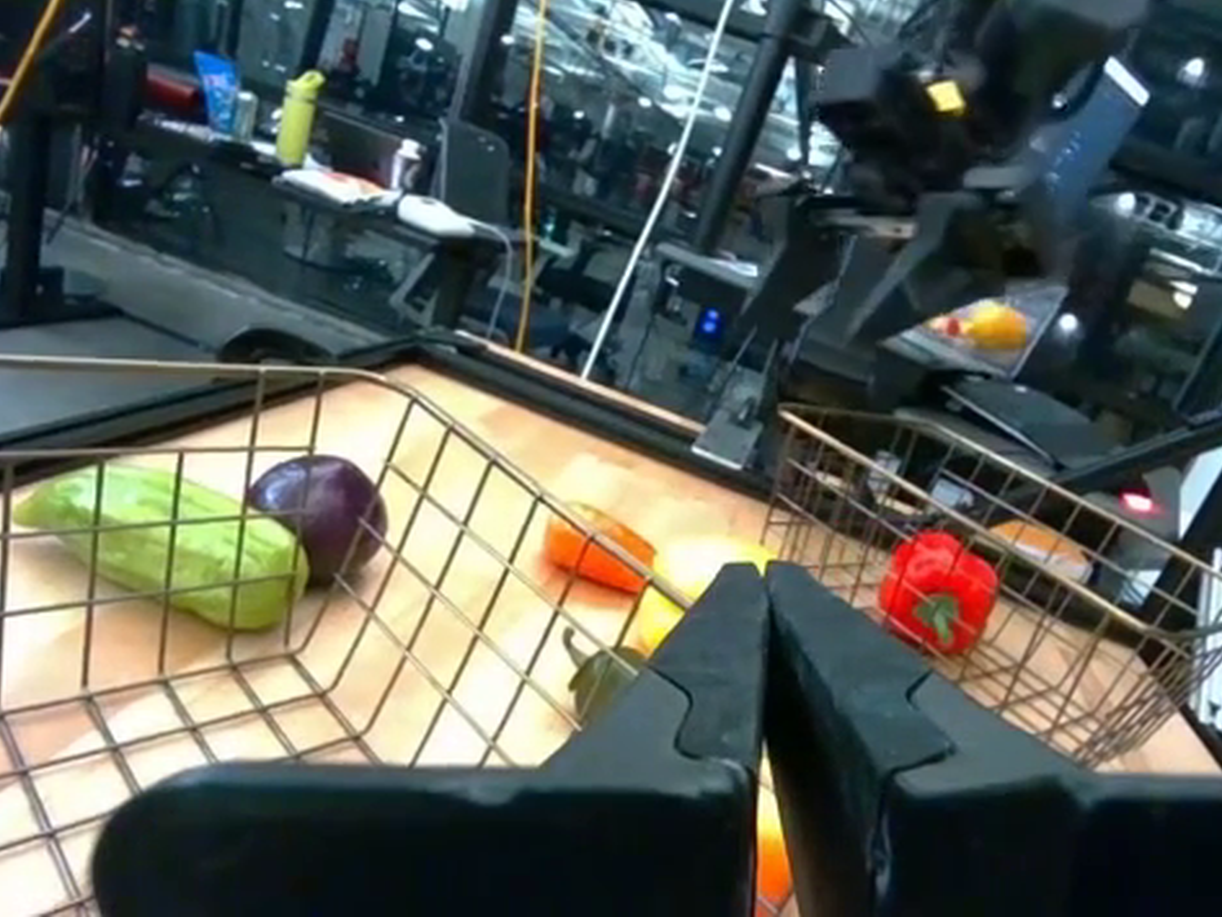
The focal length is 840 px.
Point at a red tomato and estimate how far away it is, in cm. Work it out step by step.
Location: (939, 595)
Opposite edges: (891, 568), (988, 617)
Size in the image = √((988 - 891)² + (617 - 568)²) = 109 px
True size ≈ 7.2 cm
Depth = focal length × true size / size in the image = 840 × 7.2 / 109 = 55.5 cm
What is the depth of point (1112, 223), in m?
3.361
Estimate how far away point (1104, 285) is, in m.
3.417
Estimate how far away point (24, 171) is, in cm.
228.9
